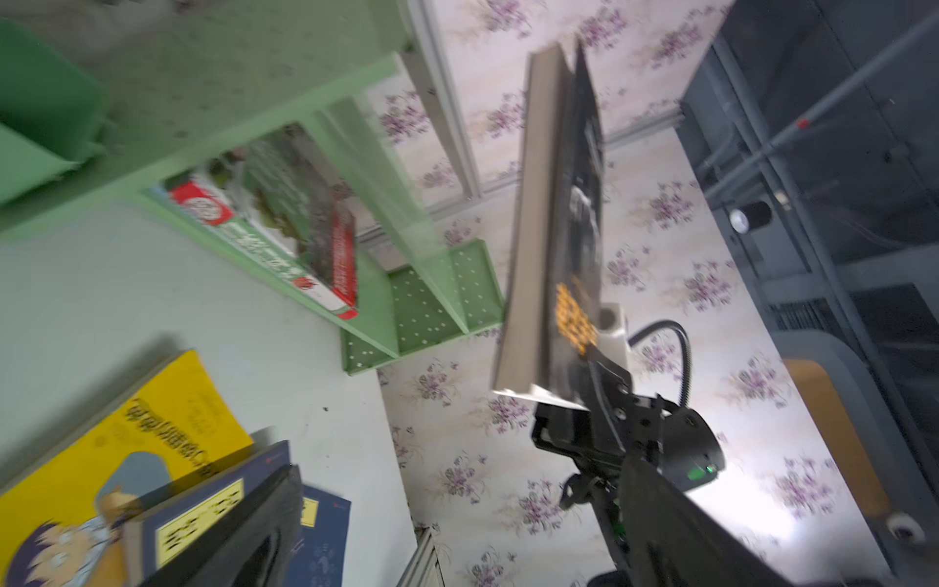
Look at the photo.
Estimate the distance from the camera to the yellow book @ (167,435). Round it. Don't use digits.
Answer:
thirty-two centimetres
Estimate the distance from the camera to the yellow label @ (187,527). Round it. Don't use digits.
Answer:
thirty centimetres
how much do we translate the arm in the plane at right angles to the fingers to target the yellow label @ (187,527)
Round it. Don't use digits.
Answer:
left twenty-five centimetres / down twenty-three centimetres
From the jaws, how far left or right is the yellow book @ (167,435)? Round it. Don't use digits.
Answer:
left twenty-nine centimetres
